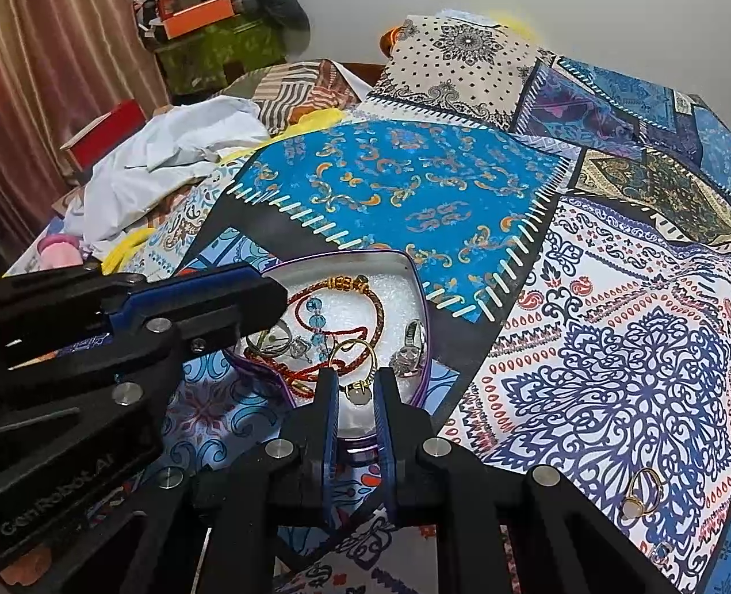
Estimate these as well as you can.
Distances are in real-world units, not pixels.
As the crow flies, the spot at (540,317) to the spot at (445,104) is 37.7 cm.
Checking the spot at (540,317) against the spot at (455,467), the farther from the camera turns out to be the spot at (540,317).
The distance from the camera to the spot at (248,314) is 11.6 cm.
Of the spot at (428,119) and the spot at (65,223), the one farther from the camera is the spot at (65,223).
